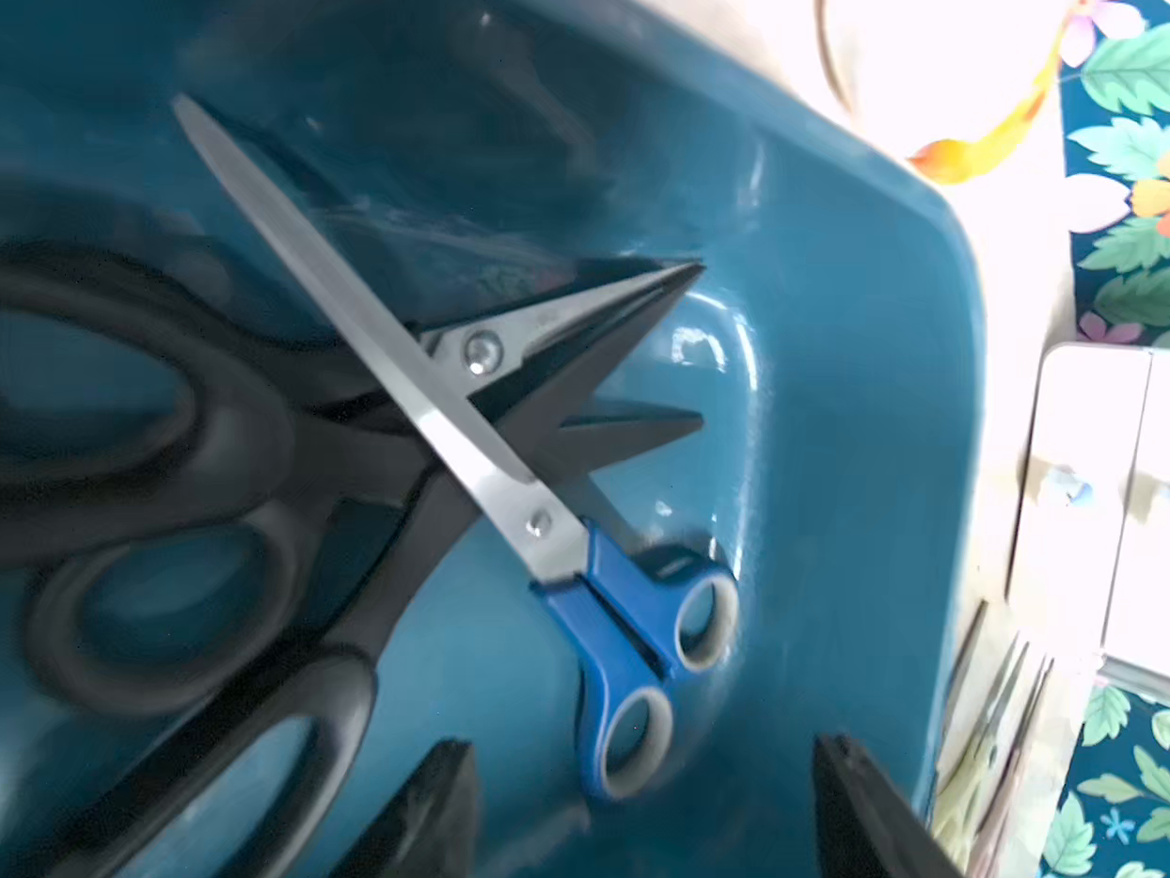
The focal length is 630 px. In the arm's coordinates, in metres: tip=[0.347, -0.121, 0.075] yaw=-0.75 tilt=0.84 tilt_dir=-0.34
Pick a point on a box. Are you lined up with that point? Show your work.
Box: at (838, 332)
Spot straight below the gripper: (468, 631)
Offset right in the image: about 0.081 m
Offset up in the image: about 0.057 m
Image right, in the arm's axes = (cos(yaw), sin(yaw)) = (cos(-0.75), sin(-0.75)) = (0.732, -0.682)
Image up, in the arm's axes = (-sin(yaw), cos(yaw)) = (0.682, 0.732)
Move = offset right * image right + offset up * image up = 0.081 * (0.732, -0.682) + 0.057 * (0.682, 0.732) = (0.098, -0.014) m
Target = tip + move = (0.347, -0.121) + (0.098, -0.014) = (0.445, -0.135) m
Distance to move = sqrt(0.098^2 + (-0.014)^2) = 0.099 m
Lined up (within 0.02 m)? 0.099 >= 0.02, so no
